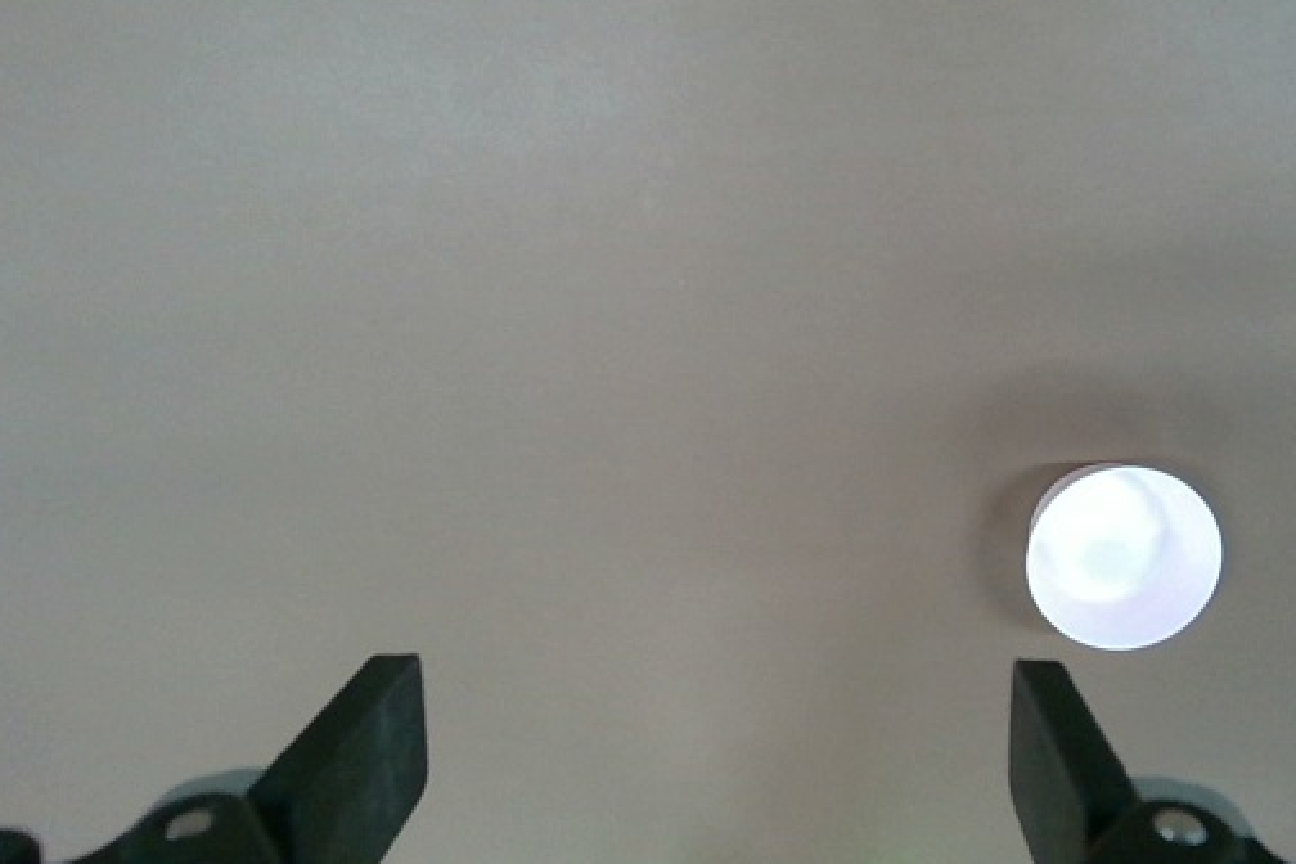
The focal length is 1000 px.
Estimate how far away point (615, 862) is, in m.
0.70
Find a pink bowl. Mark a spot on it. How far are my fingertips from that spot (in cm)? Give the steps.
Where the fingertips would meet: at (716, 719), depth ~ 16.4 cm
Pink bowl: at (1122, 556), depth ~ 64.2 cm
Ahead = object depth - fingertip depth = 64.2 - 16.4 = 47.8 cm
Right of the fingertips ~ 23.2 cm
Down from the fingertips ~ 7.6 cm
Distance = sqrt(ahead**2 + right**2 + down**2) = sqrt(47.8**2 + 23.2**2 + 7.6**2) = 53.7 cm
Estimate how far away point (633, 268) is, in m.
0.62
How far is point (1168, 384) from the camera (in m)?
0.63
